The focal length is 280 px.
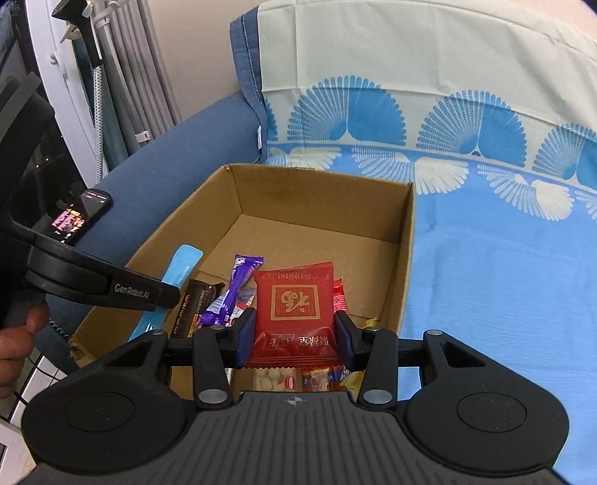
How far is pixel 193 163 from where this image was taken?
429mm

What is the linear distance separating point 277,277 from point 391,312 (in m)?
0.148

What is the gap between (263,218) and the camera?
0.447m

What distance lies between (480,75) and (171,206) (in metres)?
0.628

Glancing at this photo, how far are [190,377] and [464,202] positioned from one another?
0.520 metres

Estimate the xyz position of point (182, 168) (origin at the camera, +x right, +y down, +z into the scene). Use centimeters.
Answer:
(-18.4, -13.1, 41.1)

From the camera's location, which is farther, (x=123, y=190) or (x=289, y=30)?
(x=289, y=30)

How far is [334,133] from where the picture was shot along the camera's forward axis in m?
0.581

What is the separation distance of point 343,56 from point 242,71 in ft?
0.785

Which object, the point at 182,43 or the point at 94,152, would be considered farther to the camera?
the point at 94,152

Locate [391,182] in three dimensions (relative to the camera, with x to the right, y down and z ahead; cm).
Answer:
(11.3, -8.1, 31.5)

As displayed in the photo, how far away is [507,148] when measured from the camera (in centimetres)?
45.2

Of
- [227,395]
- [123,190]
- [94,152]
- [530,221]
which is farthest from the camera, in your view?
[94,152]

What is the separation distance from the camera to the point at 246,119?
0.559 meters

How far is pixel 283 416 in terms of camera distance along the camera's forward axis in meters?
0.051

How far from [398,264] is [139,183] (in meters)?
0.374

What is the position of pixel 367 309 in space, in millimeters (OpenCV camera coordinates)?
(81, 68, 307)

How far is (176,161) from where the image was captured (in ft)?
1.359

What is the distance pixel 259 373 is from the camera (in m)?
0.243

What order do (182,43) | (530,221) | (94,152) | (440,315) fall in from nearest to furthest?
(440,315) < (530,221) < (182,43) < (94,152)

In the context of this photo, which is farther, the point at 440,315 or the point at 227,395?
the point at 440,315

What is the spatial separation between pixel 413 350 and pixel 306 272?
7.5 centimetres

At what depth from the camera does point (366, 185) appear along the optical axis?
0.333 m
